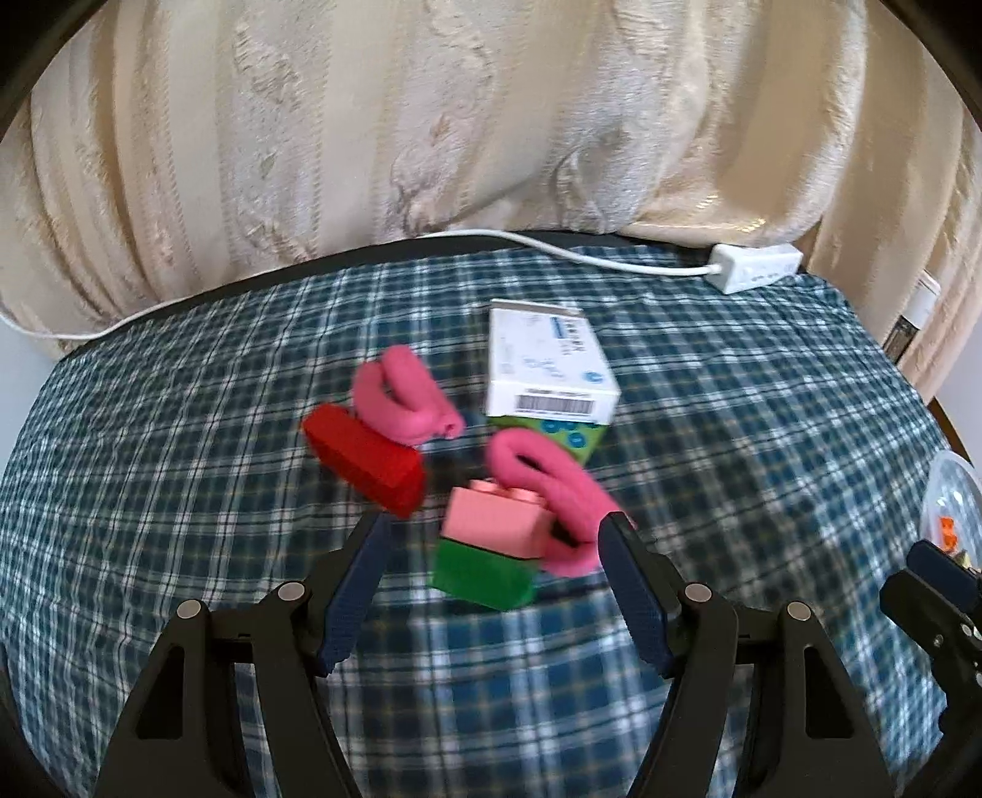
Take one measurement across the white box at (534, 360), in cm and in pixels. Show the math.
Actual span ~ 6.3 cm
Edge pixels: (489, 357), (608, 366)
Apparent span = sqrt((608 - 489)**2 + (366 - 357)**2) = 119 px
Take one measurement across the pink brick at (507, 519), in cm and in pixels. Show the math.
Actual span ~ 3.8 cm
Edge pixels: (448, 504), (550, 531)
Apparent span = sqrt((550 - 448)**2 + (531 - 504)**2) = 106 px
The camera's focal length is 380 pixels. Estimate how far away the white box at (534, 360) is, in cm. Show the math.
Distance = focal length * actual span / apparent span = 380 * 6.3 / 119 = 20.1 cm
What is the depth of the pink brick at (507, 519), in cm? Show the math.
Distance = focal length * actual span / apparent span = 380 * 3.8 / 106 = 13.6 cm
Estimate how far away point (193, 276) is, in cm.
32.1
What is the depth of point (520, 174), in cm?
29.3
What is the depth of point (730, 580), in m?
0.143
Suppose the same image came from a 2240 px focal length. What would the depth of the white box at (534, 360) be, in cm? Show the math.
Distance = focal length * actual span / apparent span = 2240 * 6.3 / 119 = 118.6 cm
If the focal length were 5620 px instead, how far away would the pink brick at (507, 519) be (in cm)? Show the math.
Distance = focal length * actual span / apparent span = 5620 * 3.8 / 106 = 201.5 cm
